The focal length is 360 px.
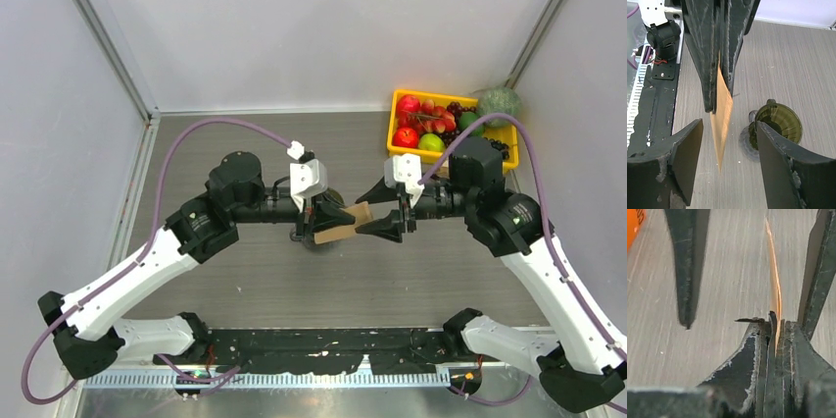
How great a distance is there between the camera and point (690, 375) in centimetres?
54.3

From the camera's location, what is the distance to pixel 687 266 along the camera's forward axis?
0.514 ft

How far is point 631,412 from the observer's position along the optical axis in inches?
1.36

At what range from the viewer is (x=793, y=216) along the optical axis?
26.51 inches

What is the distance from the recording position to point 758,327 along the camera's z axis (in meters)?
0.13

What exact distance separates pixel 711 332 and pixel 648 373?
109 millimetres

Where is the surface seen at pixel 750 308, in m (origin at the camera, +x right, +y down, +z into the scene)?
(0.032, -0.009, 0.585)

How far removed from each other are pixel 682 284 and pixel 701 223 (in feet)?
0.10

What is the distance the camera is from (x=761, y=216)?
684 millimetres

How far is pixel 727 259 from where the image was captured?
64.1cm

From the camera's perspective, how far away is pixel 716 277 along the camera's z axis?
0.62 m

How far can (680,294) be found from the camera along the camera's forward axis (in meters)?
0.16

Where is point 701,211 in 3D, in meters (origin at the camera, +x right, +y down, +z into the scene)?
(-0.013, -0.045, 0.158)

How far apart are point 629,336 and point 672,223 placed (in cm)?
46.7

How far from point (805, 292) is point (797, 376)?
0.09m

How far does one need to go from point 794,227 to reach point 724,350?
0.27 metres

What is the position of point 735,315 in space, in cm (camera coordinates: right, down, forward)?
(0.8, 0.3, 58.2)
